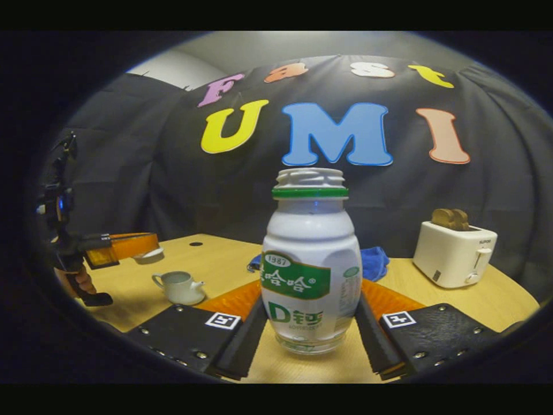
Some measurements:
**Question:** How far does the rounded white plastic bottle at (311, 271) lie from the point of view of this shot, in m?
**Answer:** 0.076

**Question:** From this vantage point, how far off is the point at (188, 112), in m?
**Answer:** 0.650

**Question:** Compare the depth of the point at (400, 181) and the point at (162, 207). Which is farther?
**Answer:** point at (162, 207)

